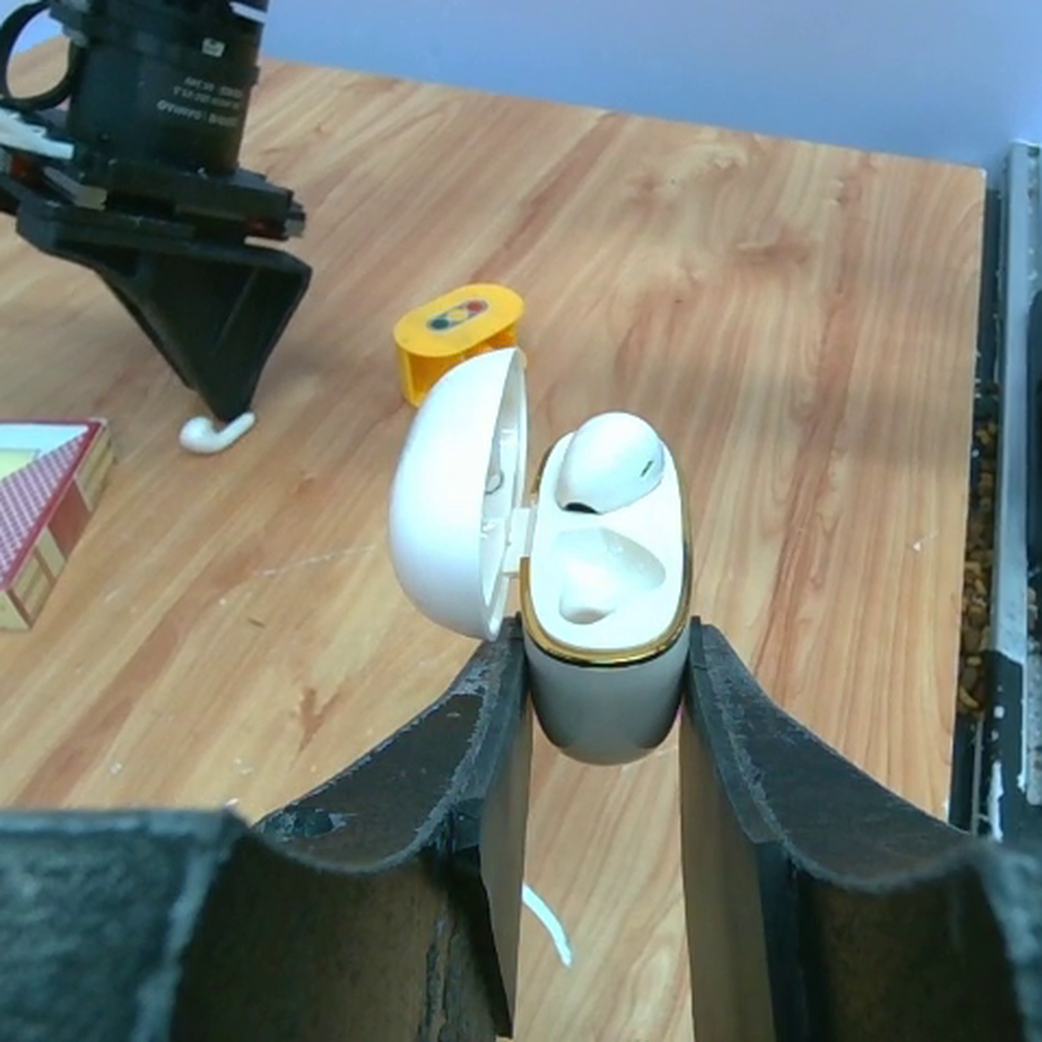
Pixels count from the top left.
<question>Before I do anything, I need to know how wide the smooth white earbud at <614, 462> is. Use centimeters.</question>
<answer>1.5</answer>
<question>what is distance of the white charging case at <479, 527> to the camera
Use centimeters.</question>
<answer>11.2</answer>
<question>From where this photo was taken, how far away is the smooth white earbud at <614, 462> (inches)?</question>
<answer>5.4</answer>
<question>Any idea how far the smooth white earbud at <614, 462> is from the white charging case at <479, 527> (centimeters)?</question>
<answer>3.0</answer>
